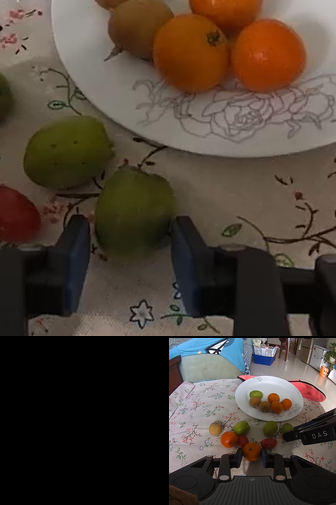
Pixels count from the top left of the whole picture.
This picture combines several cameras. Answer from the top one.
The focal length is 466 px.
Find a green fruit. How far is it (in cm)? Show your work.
Location: (134, 213)
Edges: (118, 254), (149, 173)
Size in pixels = √((149 − 118)² + (254 − 173)²) = 87 px
Physical size ≈ 2.8 cm
Distance from the camera = focal length × physical size / size in pixels = 466 × 2.8 / 87 = 15.0 cm
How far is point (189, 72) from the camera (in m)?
0.179
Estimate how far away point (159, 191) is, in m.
0.146
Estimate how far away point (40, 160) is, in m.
0.179
